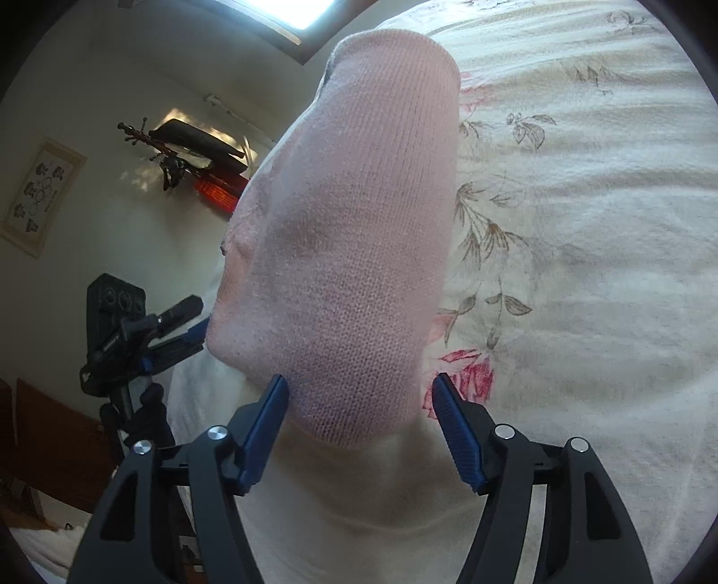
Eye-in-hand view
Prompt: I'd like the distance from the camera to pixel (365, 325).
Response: 117 millimeters

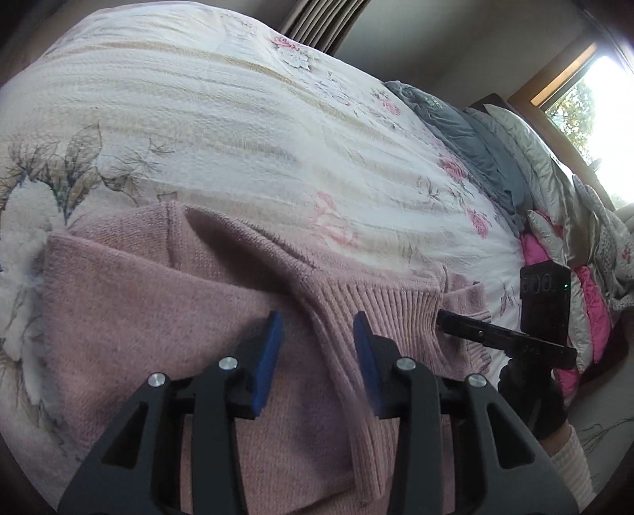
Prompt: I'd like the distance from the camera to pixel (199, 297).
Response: 105 millimeters

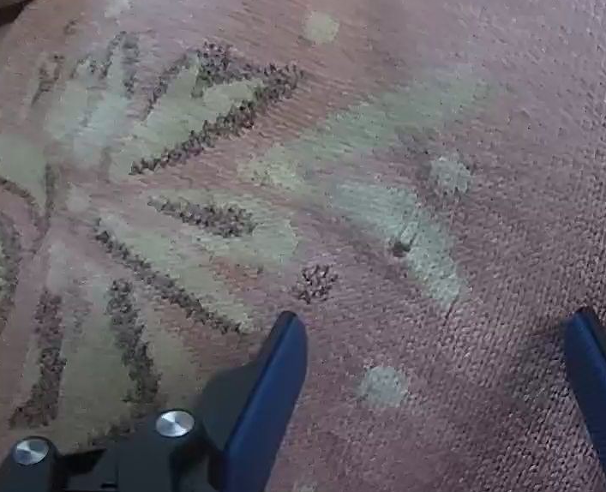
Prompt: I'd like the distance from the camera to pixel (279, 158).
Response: 166 millimeters

